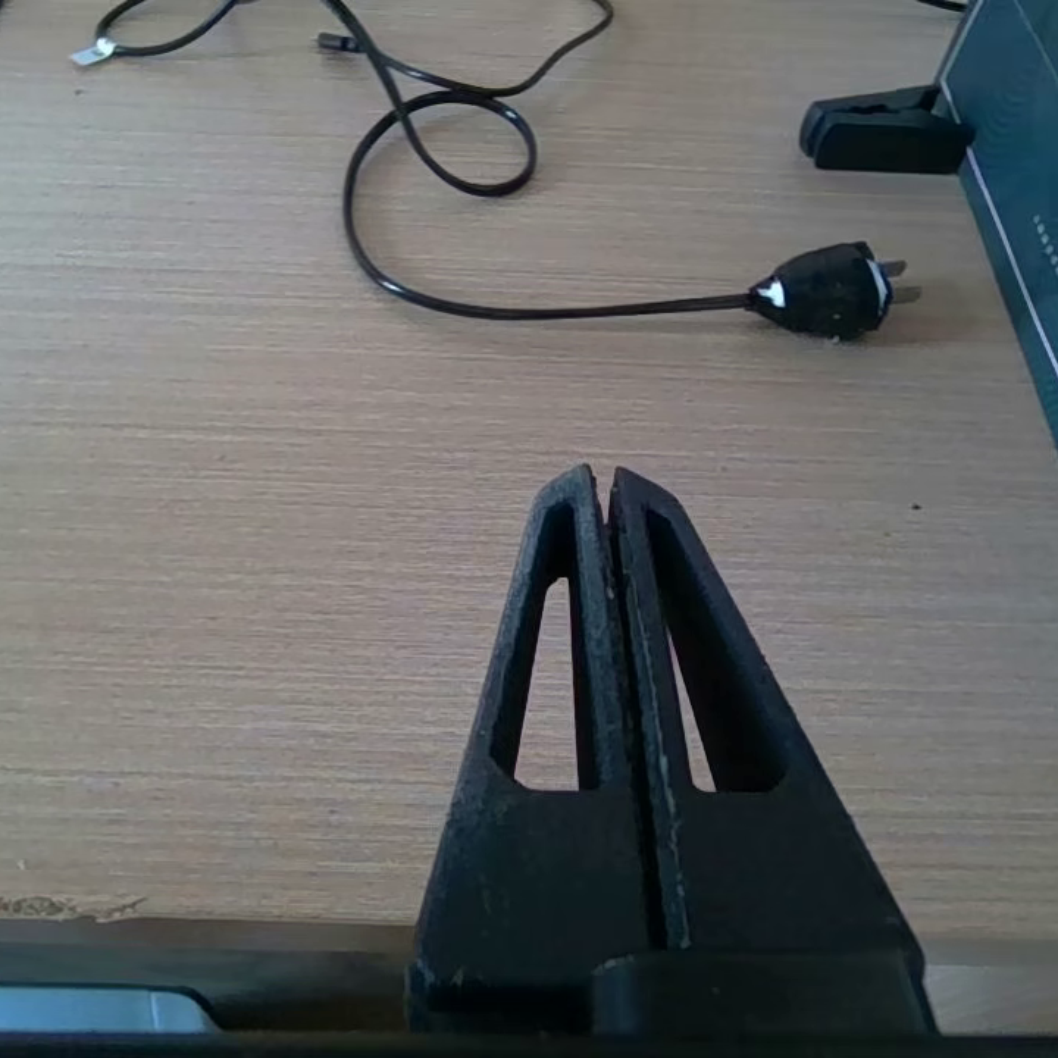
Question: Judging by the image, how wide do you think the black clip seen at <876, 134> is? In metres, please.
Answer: Close to 0.029 metres.

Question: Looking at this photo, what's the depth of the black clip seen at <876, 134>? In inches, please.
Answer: It's roughly 14.1 inches from the lens.

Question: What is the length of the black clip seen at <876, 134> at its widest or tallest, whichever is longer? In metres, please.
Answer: around 0.063 metres

